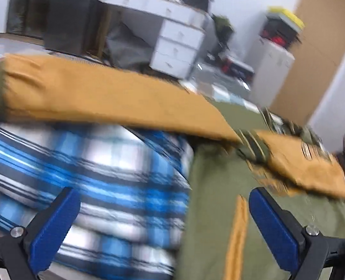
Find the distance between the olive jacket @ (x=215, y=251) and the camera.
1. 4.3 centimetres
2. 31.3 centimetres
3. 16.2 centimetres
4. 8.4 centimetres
3. 16.2 centimetres

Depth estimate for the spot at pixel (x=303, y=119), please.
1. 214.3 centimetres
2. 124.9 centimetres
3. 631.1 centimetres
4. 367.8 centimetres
1. 214.3 centimetres

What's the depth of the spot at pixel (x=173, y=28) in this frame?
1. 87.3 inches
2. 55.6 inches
2. 55.6 inches

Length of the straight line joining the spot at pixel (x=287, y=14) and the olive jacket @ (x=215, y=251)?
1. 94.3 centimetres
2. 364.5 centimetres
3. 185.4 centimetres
3. 185.4 centimetres

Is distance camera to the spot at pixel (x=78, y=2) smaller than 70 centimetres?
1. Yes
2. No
2. No

